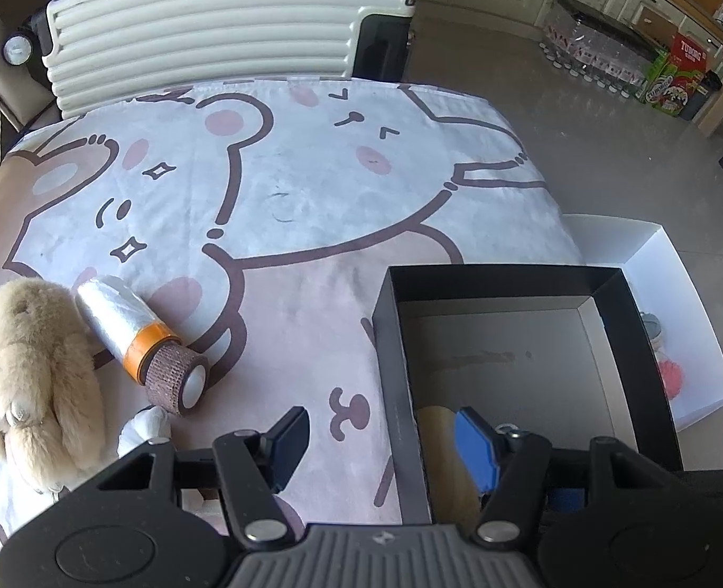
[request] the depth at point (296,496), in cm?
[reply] 22.8
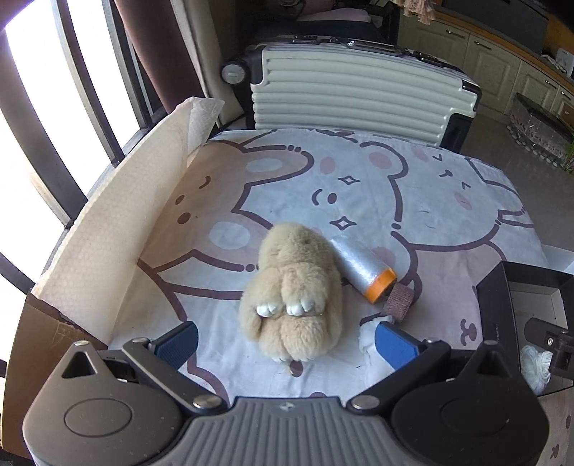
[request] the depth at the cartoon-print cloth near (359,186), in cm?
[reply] 42.7
